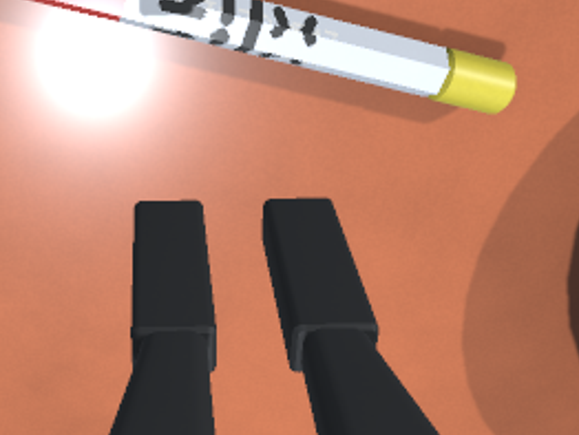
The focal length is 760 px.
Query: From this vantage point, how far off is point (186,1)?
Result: 12.8 centimetres
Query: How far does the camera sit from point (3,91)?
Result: 14.0 centimetres
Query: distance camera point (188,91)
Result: 14.8 centimetres
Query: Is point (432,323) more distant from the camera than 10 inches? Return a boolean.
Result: false
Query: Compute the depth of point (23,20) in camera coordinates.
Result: 13.3 centimetres
